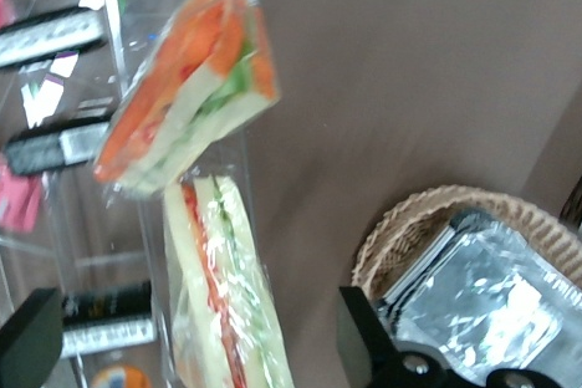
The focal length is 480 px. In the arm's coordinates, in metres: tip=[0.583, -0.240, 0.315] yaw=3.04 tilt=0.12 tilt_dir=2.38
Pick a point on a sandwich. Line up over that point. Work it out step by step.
Sandwich: pixel (229, 351)
Where the gripper would land: (193, 117)
Offset right in the picture: about 0.014 m
Offset up in the picture: about -0.089 m
Picture right, in the arm's axes = (cos(yaw), sin(yaw)) = (cos(3.04), sin(3.04)) = (-0.995, 0.101)
Picture up, in the arm's axes = (-sin(yaw), cos(yaw)) = (-0.101, -0.995)
Move = offset right * picture right + offset up * picture up = 0.014 * (-0.995, 0.101) + (-0.089) * (-0.101, -0.995) = (-0.005, 0.090) m
Target = tip + move = (0.583, -0.240) + (-0.005, 0.090) = (0.578, -0.150) m
Distance to move = sqrt((-0.005)^2 + 0.090^2) = 0.090 m
Lined up before moving (within 0.02 m)? 0.090 >= 0.02, so no
